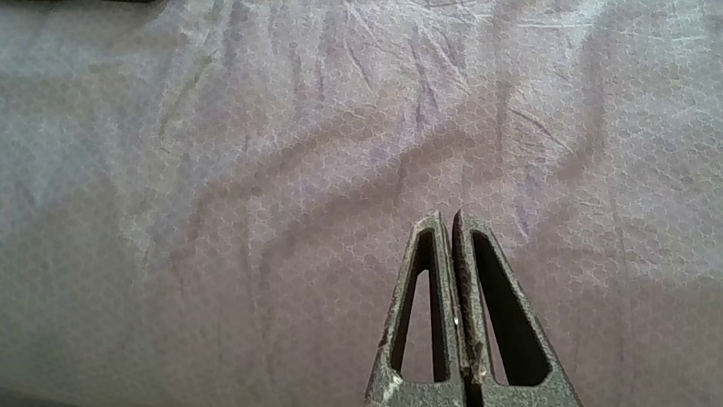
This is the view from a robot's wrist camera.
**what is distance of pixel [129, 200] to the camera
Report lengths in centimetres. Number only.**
25

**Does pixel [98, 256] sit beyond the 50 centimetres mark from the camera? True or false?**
false

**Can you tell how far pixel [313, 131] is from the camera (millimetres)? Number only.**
243

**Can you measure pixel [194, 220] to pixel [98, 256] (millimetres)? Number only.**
48

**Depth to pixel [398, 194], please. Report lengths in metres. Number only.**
0.22

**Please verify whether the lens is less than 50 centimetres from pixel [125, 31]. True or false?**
true

